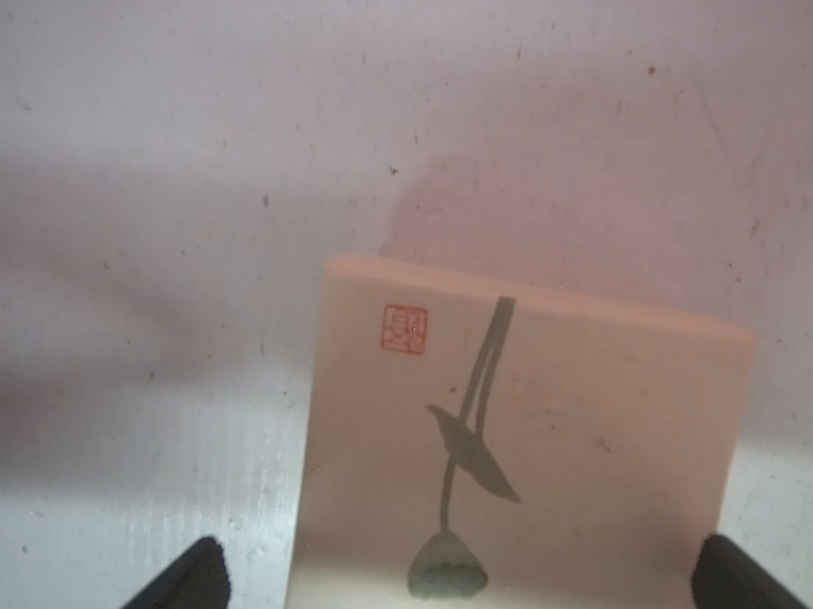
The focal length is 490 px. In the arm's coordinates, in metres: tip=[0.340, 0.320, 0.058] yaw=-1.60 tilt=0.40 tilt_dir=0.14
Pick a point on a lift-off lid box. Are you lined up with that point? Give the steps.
Lift-off lid box: pixel (511, 479)
Where the gripper would land: (467, 553)
Offset right in the picture ≈ 0.009 m
Offset up in the picture ≈ 0.014 m
Picture right, in the arm's axes = (cos(yaw), sin(yaw)) = (cos(-1.60), sin(-1.60)) = (-0.029, -1.000)
Picture up, in the arm's axes = (-sin(yaw), cos(yaw)) = (1.000, -0.029)
Move = offset right * picture right + offset up * picture up = 0.009 * (-0.029, -1.000) + 0.014 * (1.000, -0.029) = (0.014, -0.009) m
Target = tip + move = (0.340, 0.320) + (0.014, -0.009) = (0.354, 0.311) m
Length of the move = sqrt(0.014^2 + (-0.009)^2) = 0.017 m
Lined up (within 0.02 m)? 0.017 < 0.02, so yes
